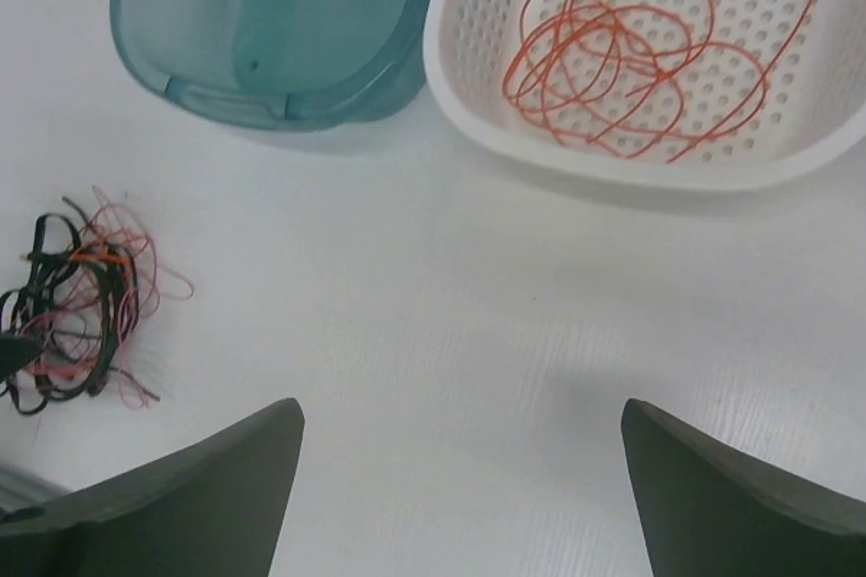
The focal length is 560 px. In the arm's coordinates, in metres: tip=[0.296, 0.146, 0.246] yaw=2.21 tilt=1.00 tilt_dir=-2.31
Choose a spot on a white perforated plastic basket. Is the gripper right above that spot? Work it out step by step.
White perforated plastic basket: pixel (840, 75)
Where the gripper would land: (566, 409)
Gap right in the image ≈ 0.157 m
Gap up in the image ≈ 0.179 m
Image right, in the arm's axes = (cos(yaw), sin(yaw)) = (cos(2.21), sin(2.21)) = (-0.597, 0.803)
Image up, in the arm's axes = (-sin(yaw), cos(yaw)) = (-0.803, -0.597)
Move = gap right * image right + gap up * image up = 0.157 * (-0.597, 0.803) + 0.179 * (-0.803, -0.597) = (-0.237, 0.019) m
Target = tip + move = (0.296, 0.146) + (-0.237, 0.019) = (0.059, 0.165) m
Distance to move = sqrt((-0.237)^2 + 0.019^2) = 0.238 m
Lined up (within 0.02 m)? 0.238 >= 0.02, so no
